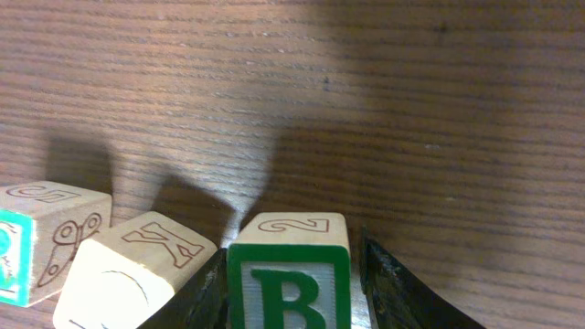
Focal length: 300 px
[INFO] horizontal and vertical gripper correction for the pale block located at x=137, y=263: 4.0 cm left and 1.5 cm up
[INFO] measured depth of the green-edged block located at x=15, y=222: 8.1 cm
[INFO] the green-edged block located at x=15, y=222 L-R distance from jaws: 7.5 cm left
